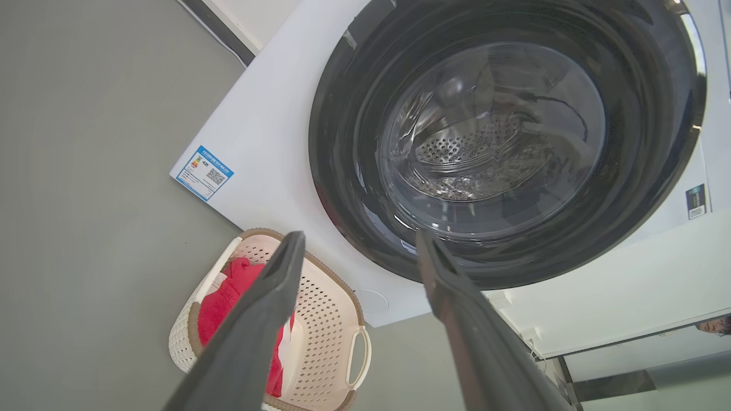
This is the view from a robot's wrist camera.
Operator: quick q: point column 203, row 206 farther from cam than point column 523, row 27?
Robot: yes
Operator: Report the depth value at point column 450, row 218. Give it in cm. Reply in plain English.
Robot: That's 47.2 centimetres.
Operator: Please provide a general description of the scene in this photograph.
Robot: The photograph shows a white front-loading washing machine with a large, dark-rimmed round door, standing on a grey floor. Beside it is a cream perforated laundry basket containing red and white fabric. Two dark gripper fingers extend into the view from the bottom edge.
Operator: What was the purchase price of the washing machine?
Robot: The purchase price cannot be determined from the photograph.
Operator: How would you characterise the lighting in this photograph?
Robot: Bright and fairly even.
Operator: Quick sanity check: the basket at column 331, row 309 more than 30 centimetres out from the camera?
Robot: yes
